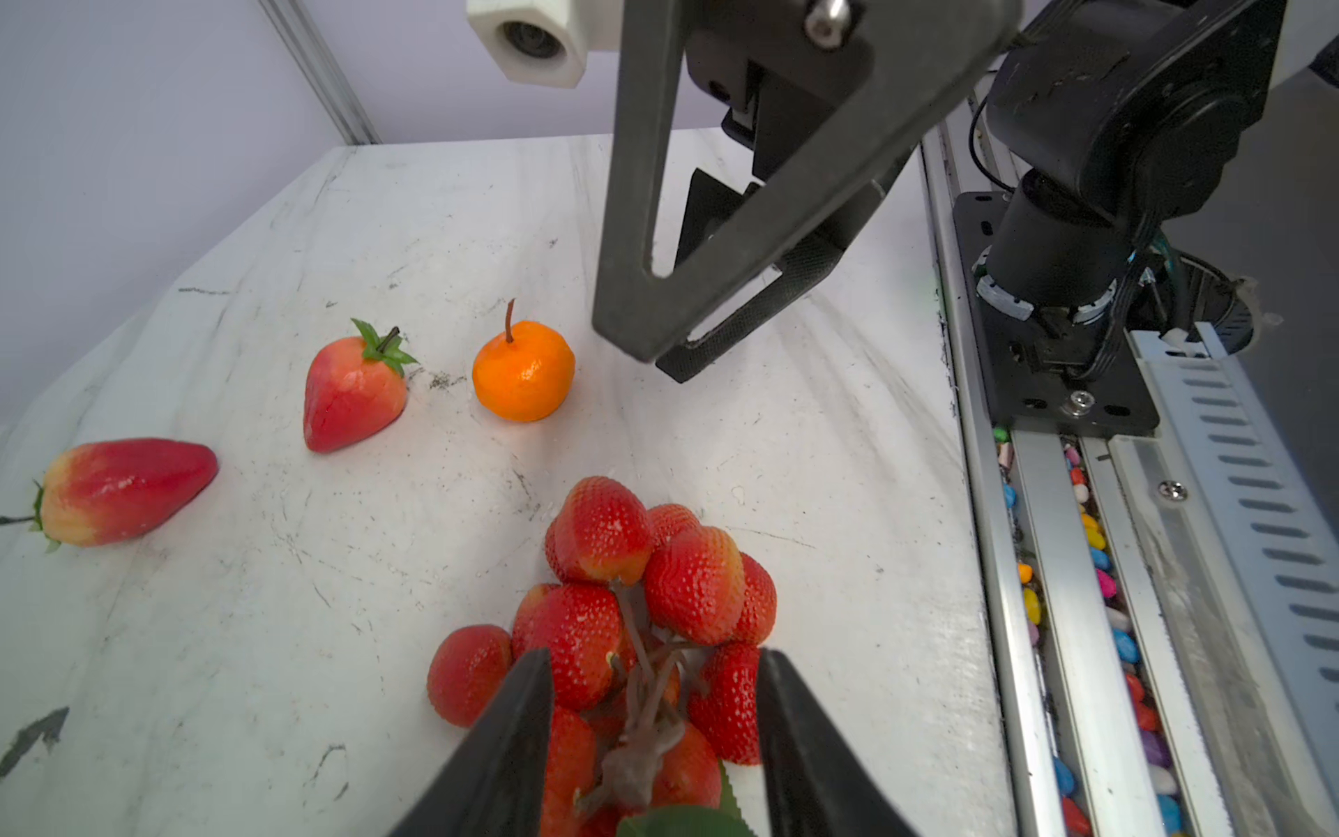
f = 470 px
Tell me if the pale strawberry at (694, 570) is wider than 2 cm.
A. Yes
B. No
A
